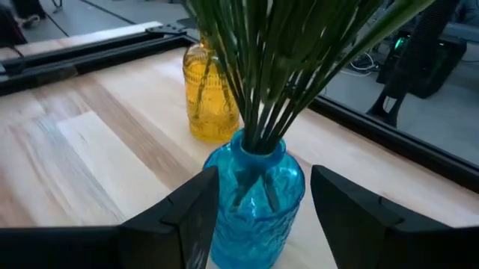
**In a depth map where nearer surfaces are rendered brighter, which of the yellow vase located at 212,108 or the blue vase located at 262,178 would appear brighter?**
the blue vase

**Using a depth slice that isolates whichever of the blue vase located at 262,178 and the yellow vase located at 212,108 is nearer, would the slice contain the yellow vase located at 212,108?**
no

**Which of the yellow vase located at 212,108 or the blue vase located at 262,178 would a wiper moving upward from the image's bottom border reach sooner?**
the blue vase

**A curtain is raised over the photo from its bottom edge. Which of the blue vase located at 262,178 or the yellow vase located at 212,108 gets covered first?**
the blue vase

